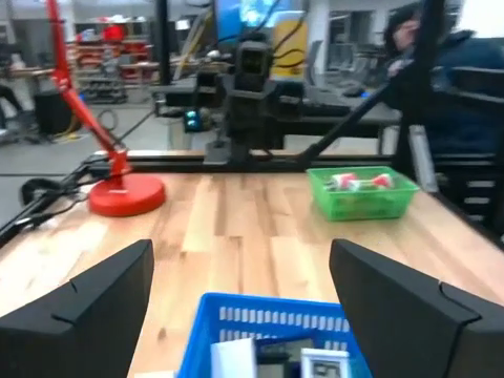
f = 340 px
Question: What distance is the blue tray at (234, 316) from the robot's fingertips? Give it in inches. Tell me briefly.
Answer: Something like 9.0 in.

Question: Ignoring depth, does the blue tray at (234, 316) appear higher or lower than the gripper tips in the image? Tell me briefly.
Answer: The blue tray at (234, 316) is lower in the image.

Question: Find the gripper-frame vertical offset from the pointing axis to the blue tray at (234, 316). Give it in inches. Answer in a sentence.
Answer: The gripper should go 6.3 in down.

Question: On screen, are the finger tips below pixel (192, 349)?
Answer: No.

